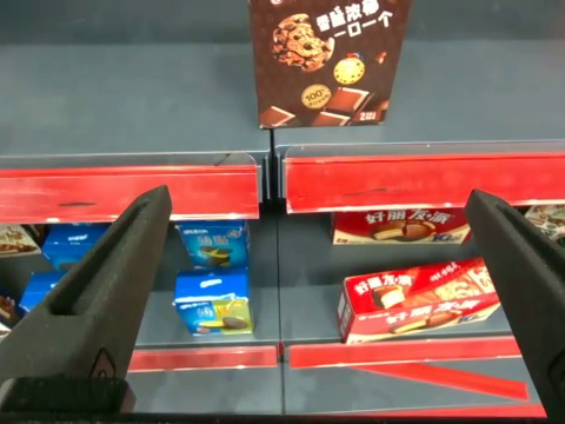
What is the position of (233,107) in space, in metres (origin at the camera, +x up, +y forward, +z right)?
(0.081, 0.301, -0.038)

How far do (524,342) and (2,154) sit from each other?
12.37 inches

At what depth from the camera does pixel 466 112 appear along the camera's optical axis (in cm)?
29.0

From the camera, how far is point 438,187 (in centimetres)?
28.6

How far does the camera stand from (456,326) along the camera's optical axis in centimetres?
60.1

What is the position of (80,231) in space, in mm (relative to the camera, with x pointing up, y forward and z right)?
(-29, 566, -293)

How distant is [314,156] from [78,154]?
16.5 cm

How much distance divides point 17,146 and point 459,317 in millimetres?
590

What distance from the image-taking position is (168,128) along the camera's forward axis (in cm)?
28.5

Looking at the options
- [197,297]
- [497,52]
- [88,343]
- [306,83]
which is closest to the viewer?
[88,343]

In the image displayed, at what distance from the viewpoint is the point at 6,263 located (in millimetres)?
658

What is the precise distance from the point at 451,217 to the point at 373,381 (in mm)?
433

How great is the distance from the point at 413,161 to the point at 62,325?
24.8cm

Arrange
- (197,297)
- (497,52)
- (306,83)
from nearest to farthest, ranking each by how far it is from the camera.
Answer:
(306,83) < (497,52) < (197,297)

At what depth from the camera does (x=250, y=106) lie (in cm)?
30.3

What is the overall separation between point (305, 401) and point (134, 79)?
742 millimetres

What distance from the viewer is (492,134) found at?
274 mm

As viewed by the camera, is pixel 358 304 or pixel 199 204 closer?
pixel 199 204

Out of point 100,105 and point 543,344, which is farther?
point 100,105

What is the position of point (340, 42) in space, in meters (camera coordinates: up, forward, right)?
(0.107, 0.241, 0.037)

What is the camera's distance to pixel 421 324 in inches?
22.65

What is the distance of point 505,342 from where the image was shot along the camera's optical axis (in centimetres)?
60.1

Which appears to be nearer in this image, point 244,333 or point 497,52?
point 497,52
